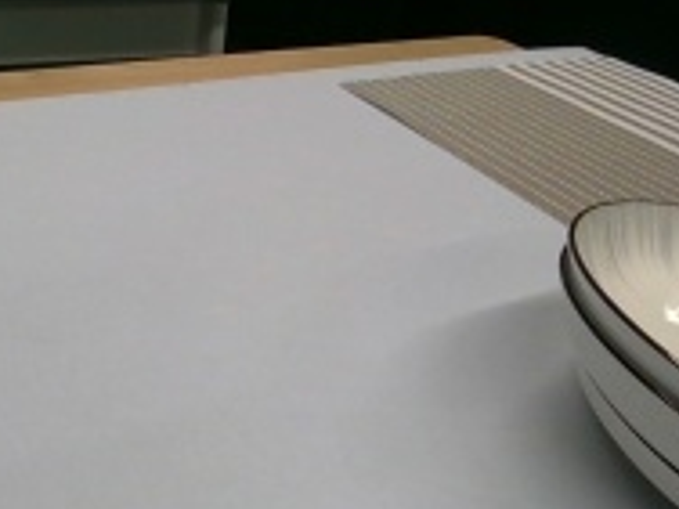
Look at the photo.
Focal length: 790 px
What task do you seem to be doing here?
Possibly handling or stacking dishes
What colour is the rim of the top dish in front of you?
Dark brown or black
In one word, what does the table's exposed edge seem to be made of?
Wood
Give me the direct distance from pixel <41, 286> to the stacked plates at <669, 279>. Roughly is fine.
10 inches
Does the gap between the lens and the stacked plates at <669, 279> exceed 20 inches?
No
What's the depth to pixel <529, 438>? Roughly is fine.
11 inches
